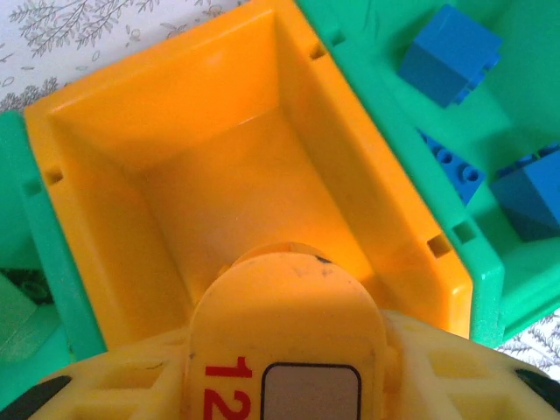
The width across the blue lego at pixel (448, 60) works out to 4.2 cm.
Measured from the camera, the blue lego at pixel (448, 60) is 18.2 cm away.
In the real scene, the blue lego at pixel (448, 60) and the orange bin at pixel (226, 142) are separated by 13.3 cm, point to point.
